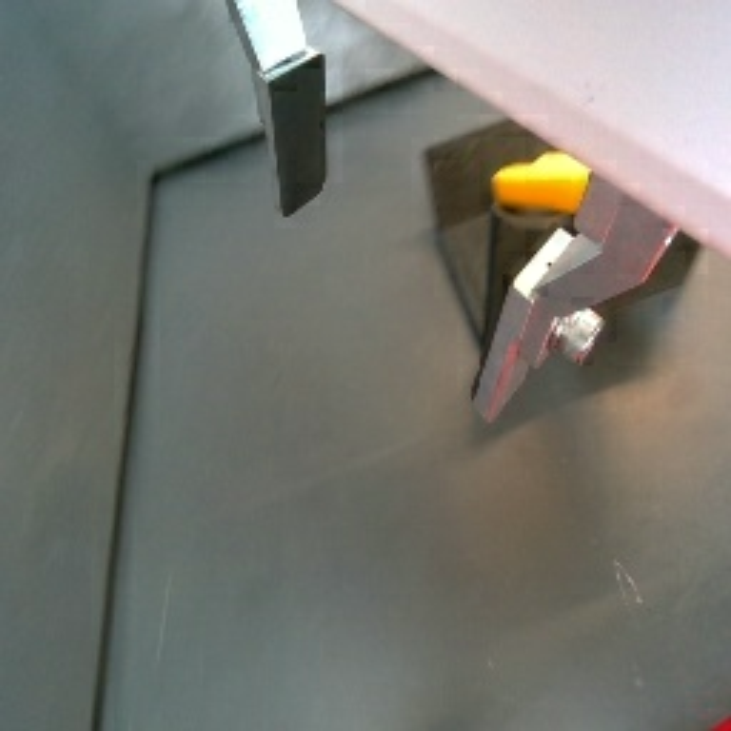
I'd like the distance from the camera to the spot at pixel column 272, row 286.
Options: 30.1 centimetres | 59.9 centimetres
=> 30.1 centimetres
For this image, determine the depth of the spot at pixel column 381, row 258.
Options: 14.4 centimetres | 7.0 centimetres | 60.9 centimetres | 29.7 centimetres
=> 29.7 centimetres
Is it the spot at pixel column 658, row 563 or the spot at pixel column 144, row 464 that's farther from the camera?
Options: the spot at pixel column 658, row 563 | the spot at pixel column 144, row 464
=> the spot at pixel column 144, row 464
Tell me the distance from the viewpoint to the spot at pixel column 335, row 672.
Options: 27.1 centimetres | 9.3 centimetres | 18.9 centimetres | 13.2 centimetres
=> 18.9 centimetres
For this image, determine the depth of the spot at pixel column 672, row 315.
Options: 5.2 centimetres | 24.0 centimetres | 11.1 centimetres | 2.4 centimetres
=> 24.0 centimetres
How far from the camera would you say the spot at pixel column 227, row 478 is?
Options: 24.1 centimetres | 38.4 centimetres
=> 24.1 centimetres
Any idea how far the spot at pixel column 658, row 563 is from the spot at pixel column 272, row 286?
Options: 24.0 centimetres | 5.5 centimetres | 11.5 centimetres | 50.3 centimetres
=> 24.0 centimetres
